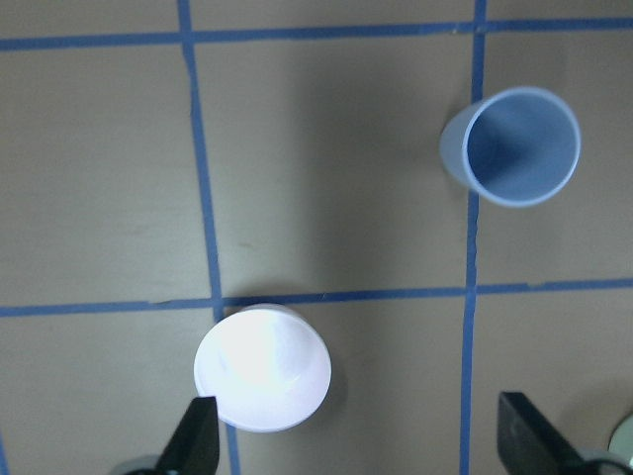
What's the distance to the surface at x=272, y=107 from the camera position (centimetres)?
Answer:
It's about 39.5 cm away.
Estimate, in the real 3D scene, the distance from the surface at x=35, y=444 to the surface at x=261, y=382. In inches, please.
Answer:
Around 9.6 in.
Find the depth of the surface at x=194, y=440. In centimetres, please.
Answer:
I'd estimate 12.0 cm.
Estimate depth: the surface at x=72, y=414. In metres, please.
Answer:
It's 0.458 m away.
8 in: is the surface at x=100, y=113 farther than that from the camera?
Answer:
Yep.
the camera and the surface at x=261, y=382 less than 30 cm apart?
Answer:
Nope.
